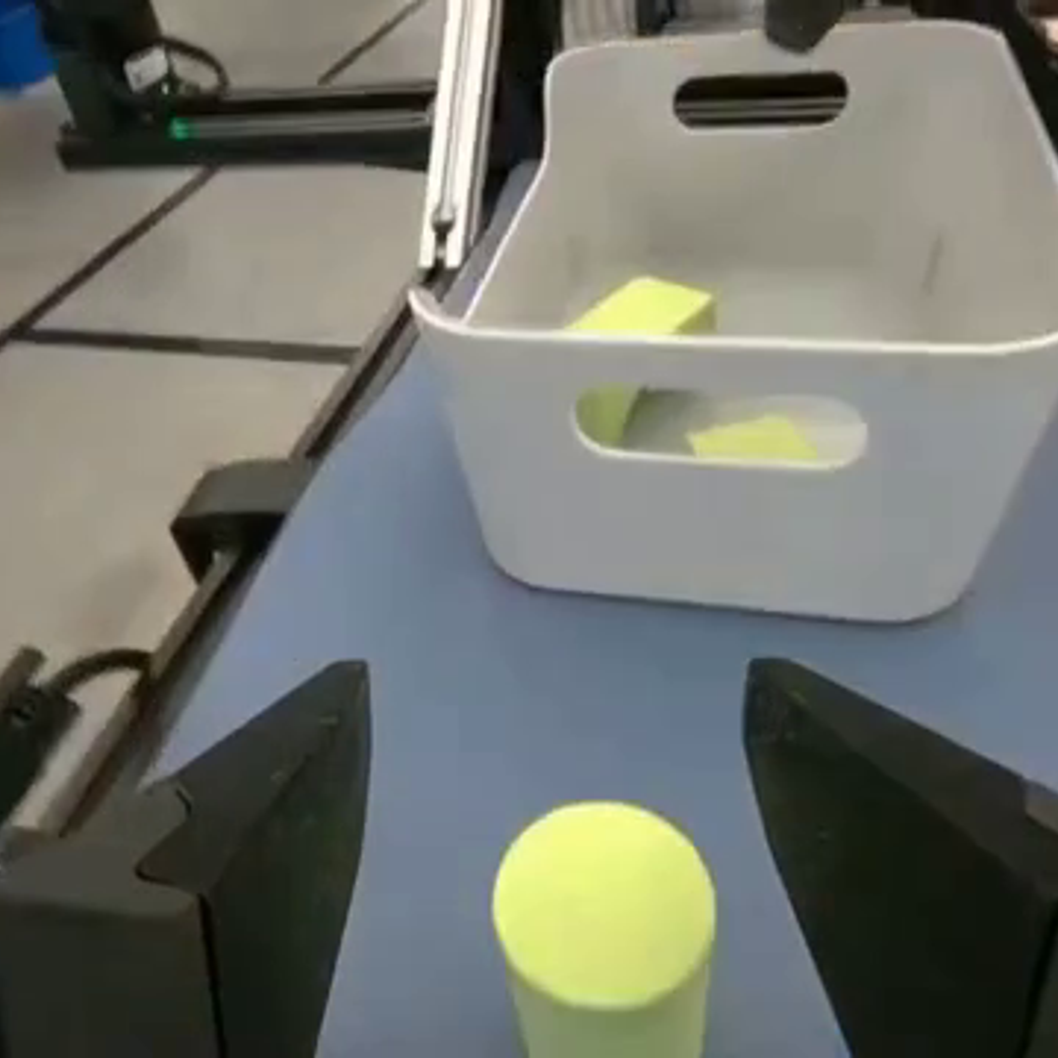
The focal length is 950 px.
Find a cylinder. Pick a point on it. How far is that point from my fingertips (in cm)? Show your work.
Where the fingertips would meet: pixel (555, 697), depth ≈ 10.9 cm
Cylinder: pixel (603, 900), depth ≈ 12.7 cm
Ahead = object depth − fingertip depth = 12.7 − 10.9 = 1.8 cm
Right of the fingertips ≈ 0.8 cm
Down from the fingertips ≈ 3.0 cm
Total distance = √(ahead² + right² + down²) = √(1.8² + 0.8² + 3.0²) = 3.6 cm
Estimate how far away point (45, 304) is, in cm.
242.5
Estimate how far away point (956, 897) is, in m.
0.07
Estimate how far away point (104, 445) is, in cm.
189.5
